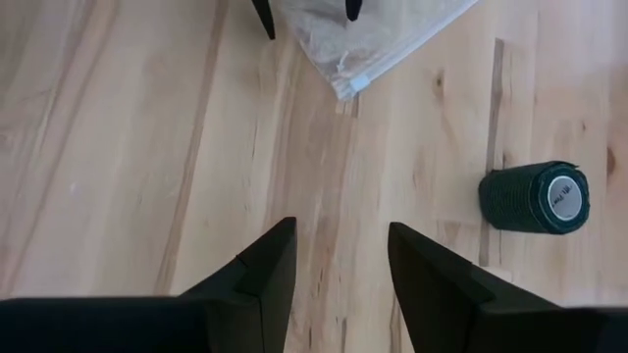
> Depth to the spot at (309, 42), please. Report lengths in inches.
9.3
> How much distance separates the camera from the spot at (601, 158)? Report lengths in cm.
29.2
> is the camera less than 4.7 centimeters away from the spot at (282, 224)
No.
